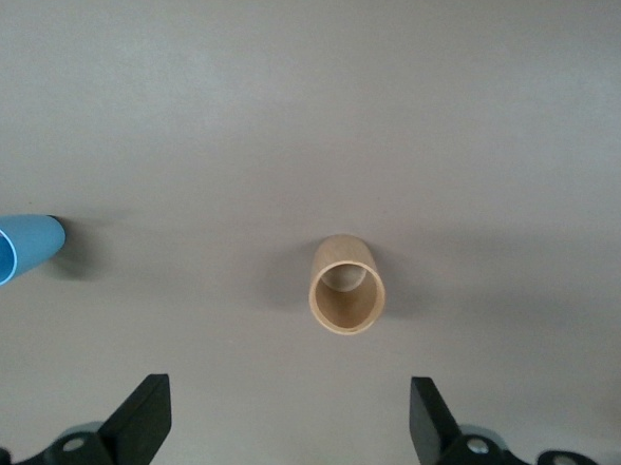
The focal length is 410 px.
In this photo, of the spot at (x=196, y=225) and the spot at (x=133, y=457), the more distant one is the spot at (x=196, y=225).
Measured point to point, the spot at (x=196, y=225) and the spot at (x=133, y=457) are 45 centimetres apart.
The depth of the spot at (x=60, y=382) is 63 centimetres.
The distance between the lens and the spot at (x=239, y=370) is 60 centimetres.
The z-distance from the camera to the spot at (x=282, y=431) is 62 centimetres.
